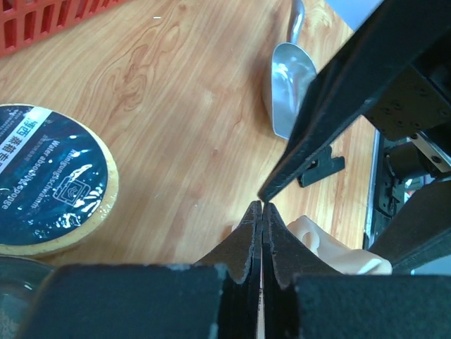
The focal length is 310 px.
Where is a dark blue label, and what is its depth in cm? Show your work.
Pixel: (34, 169)
Opposite edges: (34, 107), (34, 244)
Span in pixels = 244 - 107 = 137 px
True span ≈ 9.3 cm
Distance from the camera = focal length * true span / span in pixels = 310 * 9.3 / 137 = 21.0 cm
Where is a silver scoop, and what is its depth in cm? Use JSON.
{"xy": [291, 72], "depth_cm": 42.2}
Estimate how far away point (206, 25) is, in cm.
37.9
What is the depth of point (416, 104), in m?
0.14
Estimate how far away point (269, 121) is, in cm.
40.1
